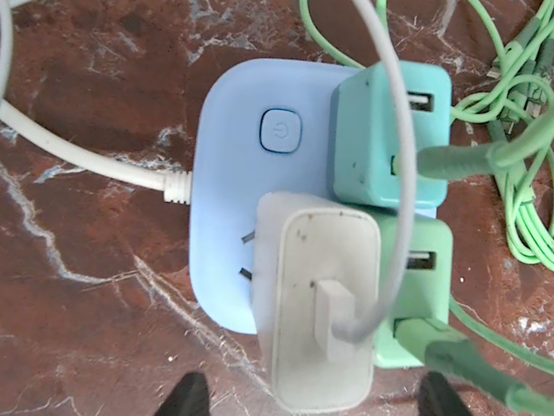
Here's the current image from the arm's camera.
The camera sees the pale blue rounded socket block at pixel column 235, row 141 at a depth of 5.5 inches.
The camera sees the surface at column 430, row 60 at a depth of 7.9 inches.
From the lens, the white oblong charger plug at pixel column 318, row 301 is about 4.2 inches away.
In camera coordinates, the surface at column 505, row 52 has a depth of 8.0 inches.
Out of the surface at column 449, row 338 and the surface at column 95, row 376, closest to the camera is the surface at column 449, row 338.
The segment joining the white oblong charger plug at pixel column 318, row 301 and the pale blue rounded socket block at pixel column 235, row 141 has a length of 2.2 inches.
